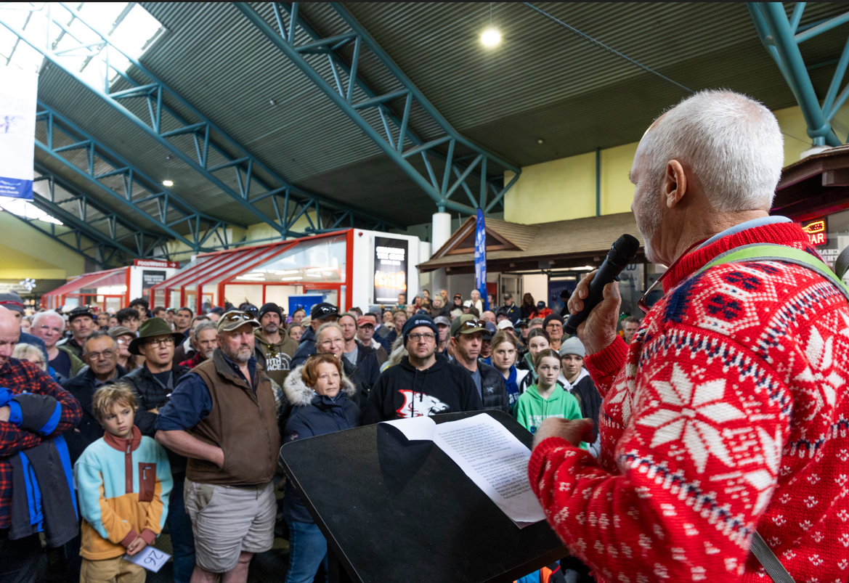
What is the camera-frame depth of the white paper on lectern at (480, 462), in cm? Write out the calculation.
Edge pixels: (408, 418), (542, 520)
Real size across the line of sight ≈ 38.2 cm
Size in the image = √((542 - 408)² + (520 - 418)²) = 168 px
Focal length ≈ 480 px
Distance = focal length × real size / size in the image = 480 × 38.2 / 168 = 109.1 cm
